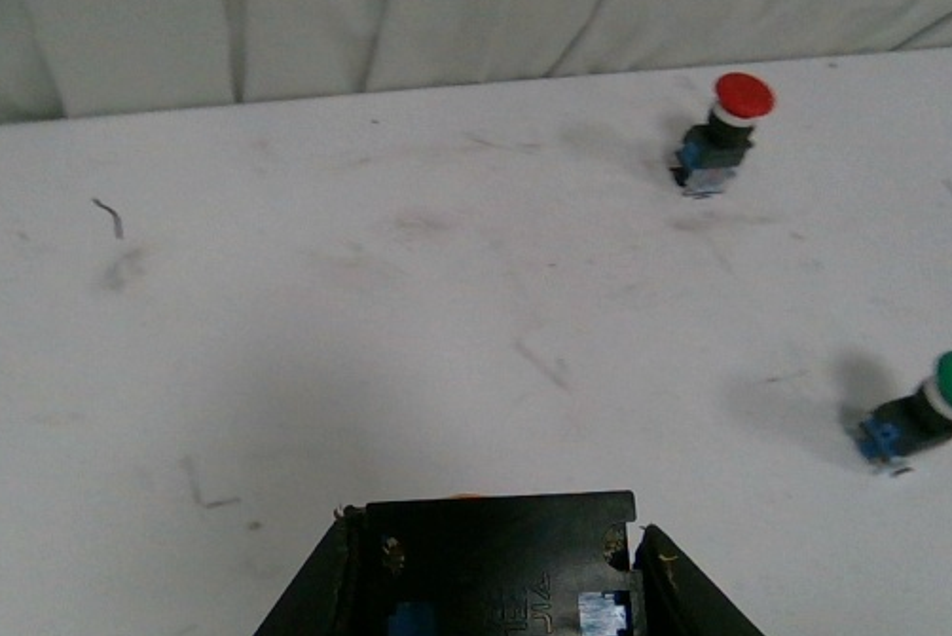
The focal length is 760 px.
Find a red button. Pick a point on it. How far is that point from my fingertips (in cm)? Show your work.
Where the fingertips would meet: pixel (487, 521), depth ≈ 10.2 cm
Red button: pixel (746, 95), depth ≈ 45.6 cm
Forward = object depth − fingertip depth = 45.6 − 10.2 = 35.4 cm
Right of the fingertips ≈ 18.8 cm
Down from the fingertips ≈ -18.3 cm
Total distance = √(forward² + right² + down²) = √(35.4² + 18.8² + (-18.3)²) = 44.1 cm
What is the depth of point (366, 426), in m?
0.389
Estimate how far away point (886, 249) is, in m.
0.506
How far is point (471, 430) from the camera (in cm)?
39.5
